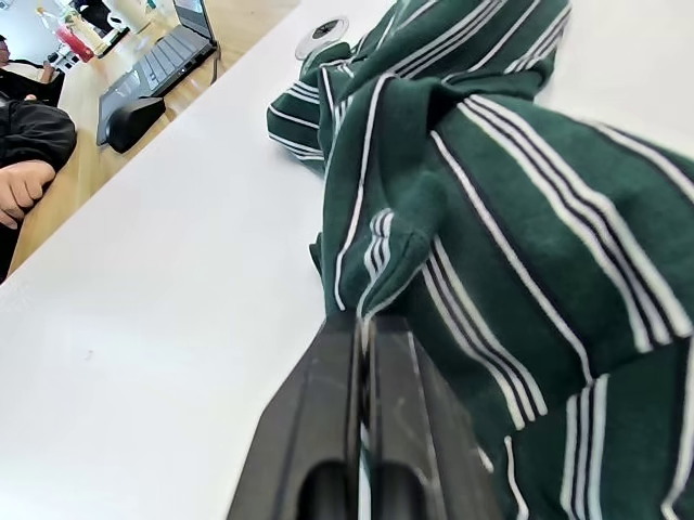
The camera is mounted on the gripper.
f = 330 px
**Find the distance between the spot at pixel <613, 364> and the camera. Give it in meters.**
I'd estimate 0.066m.

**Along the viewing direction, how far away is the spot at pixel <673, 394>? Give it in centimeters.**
The spot at pixel <673, 394> sits about 6.3cm away.

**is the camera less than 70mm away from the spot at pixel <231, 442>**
nope

